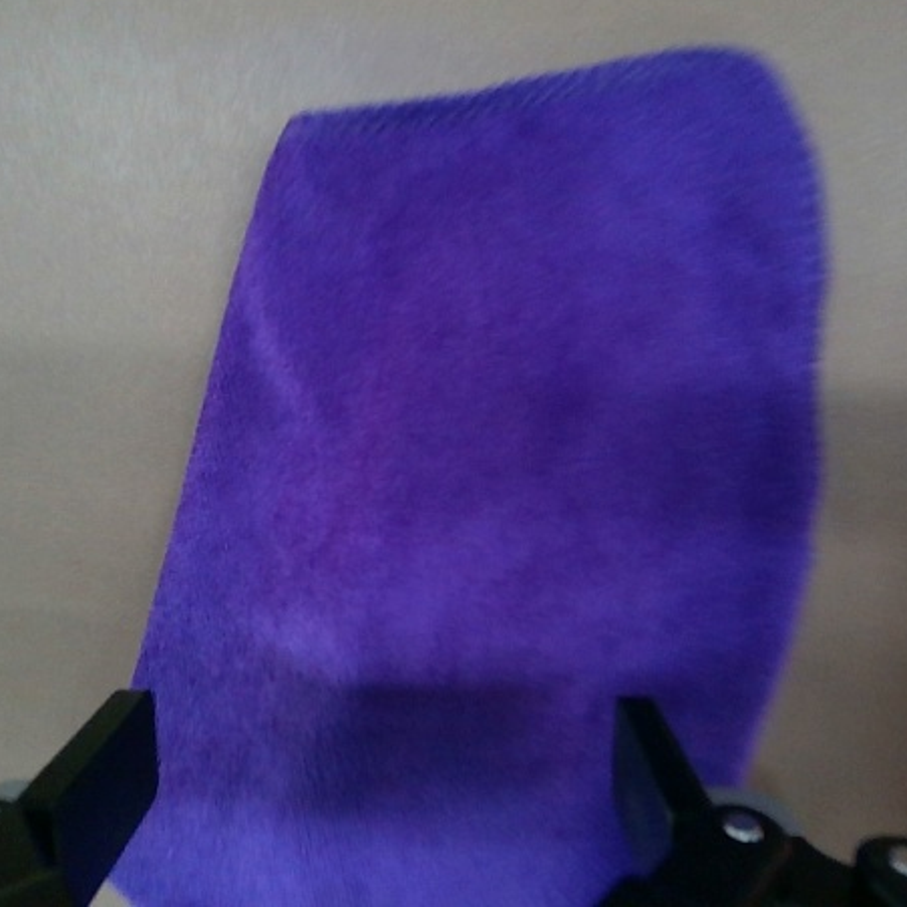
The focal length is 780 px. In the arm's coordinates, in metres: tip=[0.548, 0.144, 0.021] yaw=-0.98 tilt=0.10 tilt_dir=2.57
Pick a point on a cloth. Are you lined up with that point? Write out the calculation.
Cloth: pixel (499, 485)
Where the gripper would land: (405, 663)
Gap right in the image: about 0.023 m
Gap up in the image: about 0.043 m
Image right, in the arm's axes = (cos(yaw), sin(yaw)) = (cos(-0.98), sin(-0.98)) = (0.557, -0.830)
Image up, in the arm's axes = (-sin(yaw), cos(yaw)) = (0.830, 0.557)
Move = gap right * image right + gap up * image up = 0.023 * (0.557, -0.830) + 0.043 * (0.830, 0.557) = (0.049, 0.005) m
New position = tip + move = (0.548, 0.144) + (0.049, 0.005) = (0.597, 0.149) m
Length of the move = sqrt(0.049^2 + 0.005^2) = 0.049 m
Lined up (within 0.02 m)? 0.049 >= 0.02, so no
